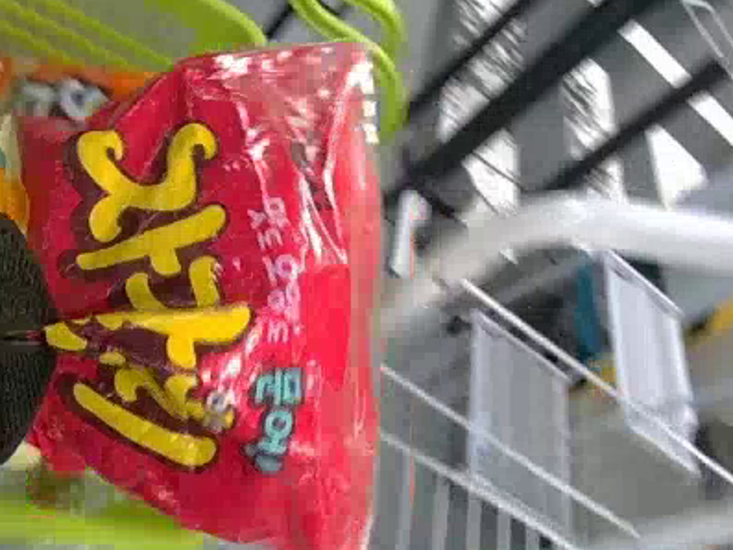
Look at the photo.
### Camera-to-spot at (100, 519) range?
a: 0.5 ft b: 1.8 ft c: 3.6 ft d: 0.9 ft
d

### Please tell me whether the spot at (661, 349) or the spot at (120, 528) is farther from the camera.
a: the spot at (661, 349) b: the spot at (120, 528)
a

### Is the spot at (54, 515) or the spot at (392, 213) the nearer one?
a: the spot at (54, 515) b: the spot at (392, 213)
a

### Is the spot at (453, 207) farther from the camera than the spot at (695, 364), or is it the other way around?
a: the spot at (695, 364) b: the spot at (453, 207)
b

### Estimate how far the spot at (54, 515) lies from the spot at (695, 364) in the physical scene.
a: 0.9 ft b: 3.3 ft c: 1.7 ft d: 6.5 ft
d

